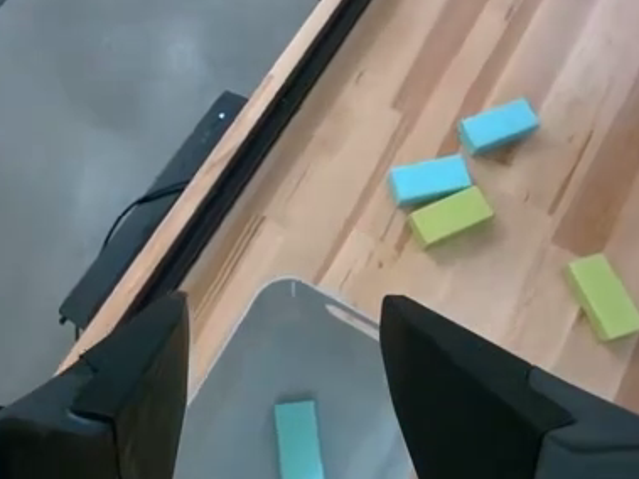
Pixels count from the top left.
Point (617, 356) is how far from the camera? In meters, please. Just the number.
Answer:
0.433
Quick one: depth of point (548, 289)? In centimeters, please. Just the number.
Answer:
44.9
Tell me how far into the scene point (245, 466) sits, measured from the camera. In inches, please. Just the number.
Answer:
15.4
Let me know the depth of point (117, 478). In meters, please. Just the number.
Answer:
0.062
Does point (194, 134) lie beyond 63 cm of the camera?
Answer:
yes
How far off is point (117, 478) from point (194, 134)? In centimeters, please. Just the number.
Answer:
88.9
